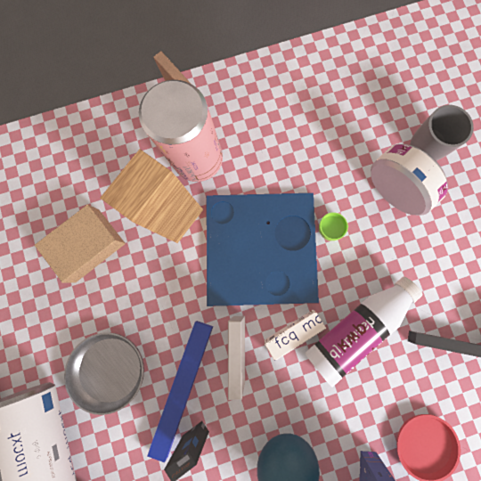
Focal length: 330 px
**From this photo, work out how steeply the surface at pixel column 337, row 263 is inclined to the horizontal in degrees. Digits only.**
0

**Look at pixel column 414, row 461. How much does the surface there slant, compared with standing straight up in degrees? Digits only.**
90

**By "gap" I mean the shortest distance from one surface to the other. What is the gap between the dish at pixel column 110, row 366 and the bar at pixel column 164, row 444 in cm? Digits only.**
3

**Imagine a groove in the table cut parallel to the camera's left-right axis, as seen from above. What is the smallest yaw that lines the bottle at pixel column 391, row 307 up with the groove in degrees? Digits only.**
39

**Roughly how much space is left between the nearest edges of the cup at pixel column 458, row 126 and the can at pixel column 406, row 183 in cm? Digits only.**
4

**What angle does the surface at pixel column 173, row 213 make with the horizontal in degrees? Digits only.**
90

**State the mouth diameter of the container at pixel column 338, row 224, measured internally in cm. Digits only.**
3

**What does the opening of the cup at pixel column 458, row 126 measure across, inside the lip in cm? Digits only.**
5

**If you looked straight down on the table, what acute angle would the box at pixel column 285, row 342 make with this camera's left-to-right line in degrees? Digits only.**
31

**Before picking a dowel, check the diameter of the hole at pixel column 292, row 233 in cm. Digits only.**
5

